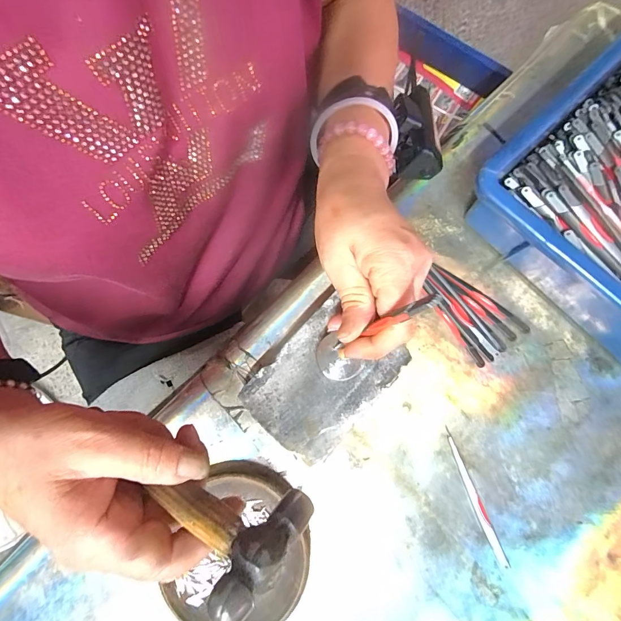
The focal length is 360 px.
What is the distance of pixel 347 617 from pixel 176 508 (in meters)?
0.19

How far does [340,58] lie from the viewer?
26.9 cm

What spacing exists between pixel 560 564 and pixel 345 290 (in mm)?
277

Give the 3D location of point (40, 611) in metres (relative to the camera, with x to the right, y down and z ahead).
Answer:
(-0.209, 0.233, 0.276)

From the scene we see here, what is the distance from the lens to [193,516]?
0.576 ft

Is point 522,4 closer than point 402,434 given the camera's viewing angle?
No

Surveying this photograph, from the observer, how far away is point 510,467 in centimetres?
29.1

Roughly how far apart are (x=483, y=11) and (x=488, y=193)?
1.16 meters

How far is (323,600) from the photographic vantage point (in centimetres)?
27.6

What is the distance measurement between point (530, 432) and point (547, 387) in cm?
4.1

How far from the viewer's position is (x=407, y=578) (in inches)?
10.89

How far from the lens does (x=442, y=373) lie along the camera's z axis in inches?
12.08

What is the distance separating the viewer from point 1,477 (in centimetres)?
16.1

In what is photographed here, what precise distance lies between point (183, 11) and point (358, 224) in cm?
13.7

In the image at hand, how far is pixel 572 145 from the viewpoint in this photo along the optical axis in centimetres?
29.0

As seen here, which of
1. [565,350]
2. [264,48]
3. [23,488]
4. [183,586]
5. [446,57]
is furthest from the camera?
[446,57]

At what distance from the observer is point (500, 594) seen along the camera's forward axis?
0.27m

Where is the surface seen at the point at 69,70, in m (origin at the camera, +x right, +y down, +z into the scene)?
(-0.107, -0.107, 0.158)

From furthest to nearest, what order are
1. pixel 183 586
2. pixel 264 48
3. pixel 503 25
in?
pixel 503 25 → pixel 183 586 → pixel 264 48

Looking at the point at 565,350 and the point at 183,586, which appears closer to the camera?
the point at 183,586

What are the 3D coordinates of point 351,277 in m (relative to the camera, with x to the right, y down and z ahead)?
(0.025, -0.020, 0.219)

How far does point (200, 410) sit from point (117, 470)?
0.13m
